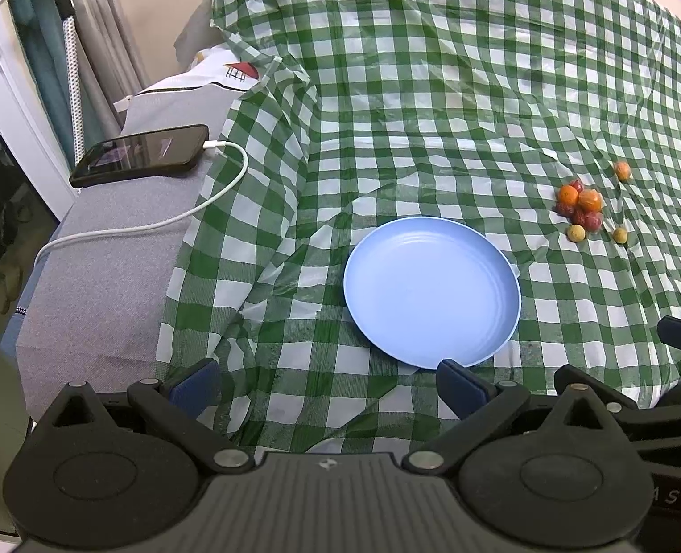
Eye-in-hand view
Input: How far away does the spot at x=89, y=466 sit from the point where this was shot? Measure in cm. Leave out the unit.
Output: 4.3
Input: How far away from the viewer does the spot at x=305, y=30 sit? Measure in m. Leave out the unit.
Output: 0.488
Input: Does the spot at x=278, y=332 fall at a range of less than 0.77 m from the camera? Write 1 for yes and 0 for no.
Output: 1
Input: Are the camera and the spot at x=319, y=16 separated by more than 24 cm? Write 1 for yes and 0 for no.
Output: 1
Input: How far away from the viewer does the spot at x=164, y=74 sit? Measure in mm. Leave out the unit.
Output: 753
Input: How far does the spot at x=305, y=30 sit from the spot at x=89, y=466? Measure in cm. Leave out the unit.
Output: 66.3
